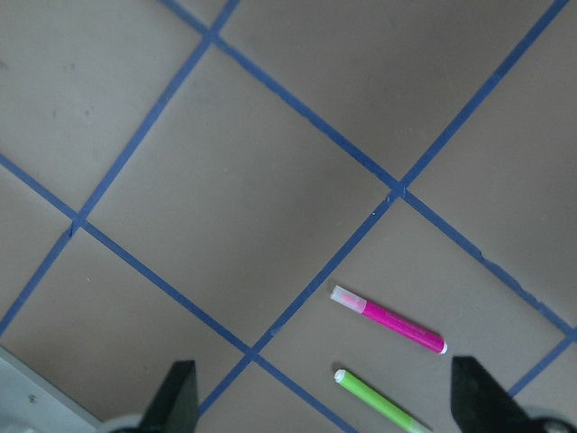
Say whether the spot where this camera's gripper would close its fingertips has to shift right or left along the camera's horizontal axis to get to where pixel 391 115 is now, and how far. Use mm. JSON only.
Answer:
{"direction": "right", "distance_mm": 86}

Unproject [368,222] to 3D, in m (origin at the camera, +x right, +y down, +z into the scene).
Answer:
(0.079, 0.006, 0.425)

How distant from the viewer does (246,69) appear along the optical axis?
1.332 ft

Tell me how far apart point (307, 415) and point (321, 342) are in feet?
0.299

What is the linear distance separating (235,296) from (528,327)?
1.008 feet

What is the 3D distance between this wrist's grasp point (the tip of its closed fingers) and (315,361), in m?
0.317

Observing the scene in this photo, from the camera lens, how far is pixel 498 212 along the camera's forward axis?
0.413m

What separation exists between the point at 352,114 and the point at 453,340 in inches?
10.18

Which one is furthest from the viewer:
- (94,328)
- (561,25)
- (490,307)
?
(94,328)

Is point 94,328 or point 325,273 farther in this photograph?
point 94,328

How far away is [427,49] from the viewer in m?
0.389

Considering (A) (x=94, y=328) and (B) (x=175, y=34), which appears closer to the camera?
(B) (x=175, y=34)

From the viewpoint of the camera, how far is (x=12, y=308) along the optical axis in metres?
0.478

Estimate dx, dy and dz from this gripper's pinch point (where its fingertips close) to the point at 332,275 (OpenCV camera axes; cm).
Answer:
(3.2, 0.4, 27.9)

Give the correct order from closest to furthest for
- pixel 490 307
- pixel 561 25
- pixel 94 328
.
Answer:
pixel 561 25, pixel 490 307, pixel 94 328

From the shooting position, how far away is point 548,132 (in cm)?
39.4

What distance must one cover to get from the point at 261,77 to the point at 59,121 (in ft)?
0.706

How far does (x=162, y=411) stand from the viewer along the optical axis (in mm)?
113

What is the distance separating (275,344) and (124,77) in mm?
318

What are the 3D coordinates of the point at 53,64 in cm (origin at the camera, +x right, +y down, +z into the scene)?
(-23.8, -15.3, 42.0)

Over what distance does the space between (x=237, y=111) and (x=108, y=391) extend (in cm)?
35.6

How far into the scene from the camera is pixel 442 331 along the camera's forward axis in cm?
44.1

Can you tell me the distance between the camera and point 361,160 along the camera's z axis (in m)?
0.414

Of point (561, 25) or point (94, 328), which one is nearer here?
point (561, 25)

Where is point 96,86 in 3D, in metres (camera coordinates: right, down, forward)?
(-0.195, -0.131, 0.421)

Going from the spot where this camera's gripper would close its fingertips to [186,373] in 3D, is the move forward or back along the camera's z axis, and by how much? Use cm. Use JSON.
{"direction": "back", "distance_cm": 2.6}

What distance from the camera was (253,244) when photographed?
0.440 metres
